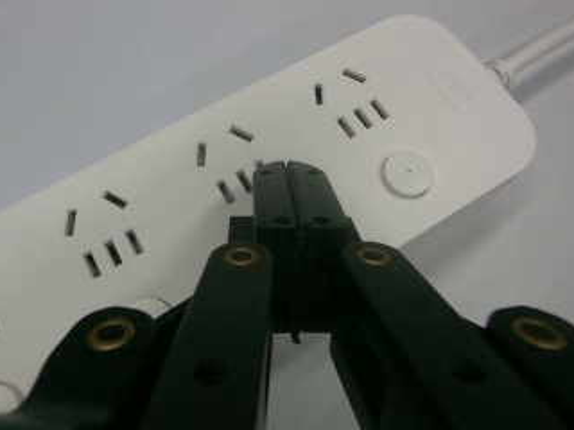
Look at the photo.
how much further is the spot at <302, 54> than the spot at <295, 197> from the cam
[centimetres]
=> 7.8cm
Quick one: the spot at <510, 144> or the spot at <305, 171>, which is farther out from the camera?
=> the spot at <510, 144>
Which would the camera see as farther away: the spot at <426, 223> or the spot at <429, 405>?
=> the spot at <426, 223>
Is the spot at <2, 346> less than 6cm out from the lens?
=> no
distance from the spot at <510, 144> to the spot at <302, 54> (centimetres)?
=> 9.1cm
